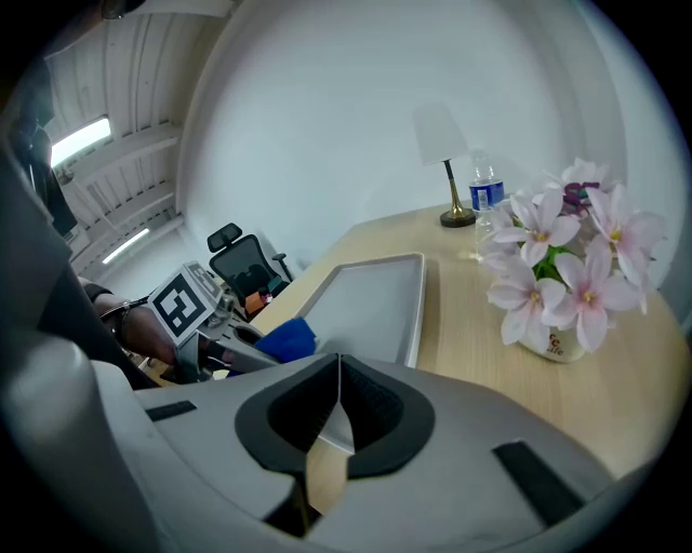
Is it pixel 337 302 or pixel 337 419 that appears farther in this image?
pixel 337 302

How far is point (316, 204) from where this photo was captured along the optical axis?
3.498 feet

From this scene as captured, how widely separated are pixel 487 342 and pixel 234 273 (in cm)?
175.7

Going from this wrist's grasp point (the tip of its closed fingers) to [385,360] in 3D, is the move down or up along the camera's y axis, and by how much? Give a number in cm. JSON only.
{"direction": "down", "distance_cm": 6.7}

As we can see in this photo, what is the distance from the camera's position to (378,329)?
0.853ft

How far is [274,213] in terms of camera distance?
1.31m

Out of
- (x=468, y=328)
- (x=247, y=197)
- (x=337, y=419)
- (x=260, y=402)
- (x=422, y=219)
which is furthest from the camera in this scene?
(x=247, y=197)

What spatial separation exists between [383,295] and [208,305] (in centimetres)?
29.2

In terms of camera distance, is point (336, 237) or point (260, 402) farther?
point (336, 237)

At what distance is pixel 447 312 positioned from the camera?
0.24m

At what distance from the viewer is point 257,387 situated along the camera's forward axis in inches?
2.37

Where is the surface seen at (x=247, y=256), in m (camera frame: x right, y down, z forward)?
(-0.943, -0.175, 1.477)

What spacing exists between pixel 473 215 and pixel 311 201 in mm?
953

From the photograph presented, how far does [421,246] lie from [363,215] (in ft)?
1.88

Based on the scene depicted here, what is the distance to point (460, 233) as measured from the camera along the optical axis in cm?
41.8

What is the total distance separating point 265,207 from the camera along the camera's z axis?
4.364 feet

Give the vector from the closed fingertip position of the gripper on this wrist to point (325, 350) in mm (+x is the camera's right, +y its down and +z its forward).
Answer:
(-22, 80, 162)

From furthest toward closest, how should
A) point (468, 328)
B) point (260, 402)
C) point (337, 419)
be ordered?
point (468, 328) > point (337, 419) > point (260, 402)

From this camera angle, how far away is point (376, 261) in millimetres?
437

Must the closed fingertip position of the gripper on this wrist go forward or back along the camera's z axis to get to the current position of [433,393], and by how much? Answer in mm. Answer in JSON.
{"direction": "back", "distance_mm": 51}

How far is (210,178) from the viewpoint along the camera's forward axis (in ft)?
4.98

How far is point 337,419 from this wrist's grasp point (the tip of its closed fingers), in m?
0.13

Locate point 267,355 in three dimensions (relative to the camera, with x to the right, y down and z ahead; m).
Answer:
(-0.099, 0.108, 0.192)

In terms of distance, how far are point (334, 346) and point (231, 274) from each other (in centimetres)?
154.6

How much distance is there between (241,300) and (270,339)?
4.795 feet

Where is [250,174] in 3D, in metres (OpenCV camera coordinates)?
(-0.805, -0.873, 1.185)

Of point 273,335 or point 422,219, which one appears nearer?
point 273,335
